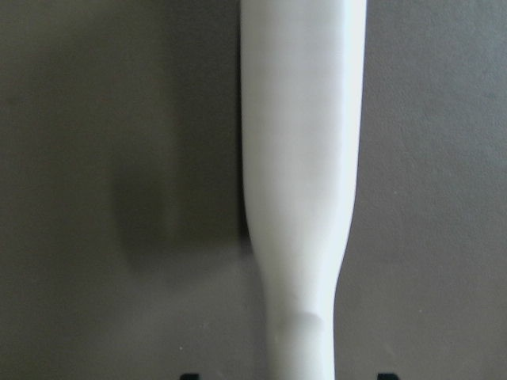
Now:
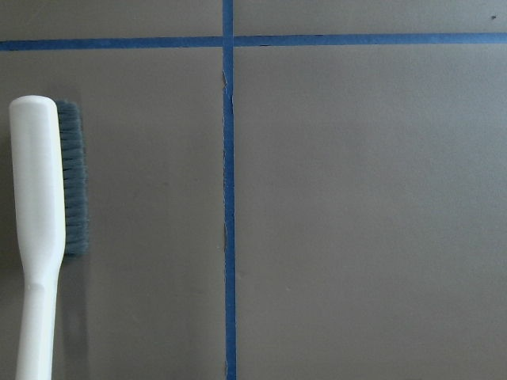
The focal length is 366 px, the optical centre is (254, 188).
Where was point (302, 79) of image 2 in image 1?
out of view
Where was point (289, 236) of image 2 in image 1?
out of view
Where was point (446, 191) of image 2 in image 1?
out of view
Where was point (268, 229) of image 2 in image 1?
out of view
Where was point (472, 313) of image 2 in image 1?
out of view
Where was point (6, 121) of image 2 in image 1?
out of view
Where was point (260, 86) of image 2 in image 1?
out of view
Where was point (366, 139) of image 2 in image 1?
out of view
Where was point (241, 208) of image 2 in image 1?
out of view
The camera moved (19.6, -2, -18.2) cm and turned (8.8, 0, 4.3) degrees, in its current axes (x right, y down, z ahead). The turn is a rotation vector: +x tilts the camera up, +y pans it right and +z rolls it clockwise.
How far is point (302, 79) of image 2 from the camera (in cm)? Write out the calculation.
In image 1: out of view, so can't triangulate
Estimated depth ~ 35.7 cm
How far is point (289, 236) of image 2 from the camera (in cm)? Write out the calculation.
In image 1: out of view, so can't triangulate
Estimated depth ~ 35.9 cm
